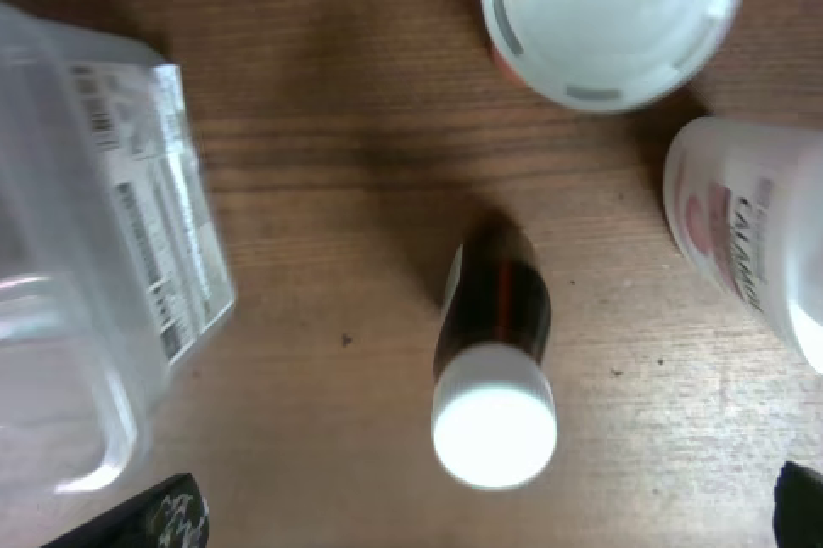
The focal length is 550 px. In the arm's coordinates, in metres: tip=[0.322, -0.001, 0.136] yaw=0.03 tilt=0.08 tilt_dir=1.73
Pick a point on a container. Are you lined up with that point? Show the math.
Container: at (82, 289)
Where the gripper would land: (468, 410)
Offset right in the image ≈ -0.095 m
Offset up in the image ≈ 0.023 m
Image right, in the arm's axes = (cos(yaw), sin(yaw)) = (cos(0.03), sin(0.03)) = (1.000, 0.030)
Image up, in the arm's axes = (-sin(yaw), cos(yaw)) = (-0.030, 1.000)
Move = offset right × image right + offset up × image up = -0.095 × (1.000, 0.030) + 0.023 × (-0.030, 1.000) = (-0.096, 0.020) m
New position = tip + move = (0.322, -0.001) + (-0.096, 0.020) = (0.226, 0.019) m
Length of the move = √((-0.096)² + 0.020²) = 0.098 m
Lined up (within 0.02 m)? 0.098 ≥ 0.02, so no
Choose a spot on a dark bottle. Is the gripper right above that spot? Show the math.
Dark bottle: at (496, 433)
Where the gripper would land: (468, 410)
Offset right in the image ≈ 0.006 m
Offset up in the image ≈ -0.005 m
Image right, in the arm's axes = (cos(yaw), sin(yaw)) = (cos(0.03), sin(0.03)) = (1.000, 0.030)
Image up, in the arm's axes = (-sin(yaw), cos(yaw)) = (-0.030, 1.000)
Move = offset right × image right + offset up × image up = 0.006 × (1.000, 0.030) + (-0.005) × (-0.030, 1.000) = (0.006, -0.005) m
New position = tip + move = (0.322, -0.001) + (0.006, -0.005) = (0.328, -0.006) m
Length of the move = √(0.006² + (-0.005)²) = 0.008 m
Lined up (within 0.02 m)? 0.008 < 0.02, so yes
